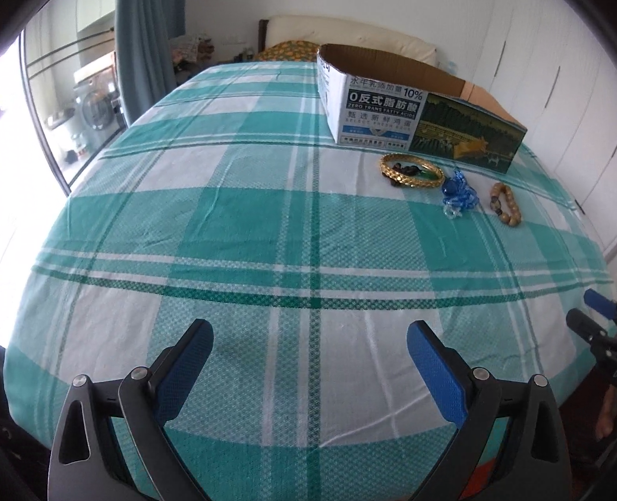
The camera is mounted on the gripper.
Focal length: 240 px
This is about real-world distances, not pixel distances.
The direct distance between point (268,153) and point (306,251) works out to 12.0 centimeters.
In this photo, of point (427,65) and point (306,251), the more distant one is point (427,65).
Depth-wise, of point (376,324) and point (268,153), the nearer is point (376,324).
Point (238,121) sits 26.4 centimeters from the camera.
Looking through the camera, point (211,336) is about 10.6 centimeters away.
Along the camera's viewing axis, point (391,112) is 20.5 centimeters out.
Taking depth into account, point (238,121) and point (211,336) are 26.0 centimeters apart.
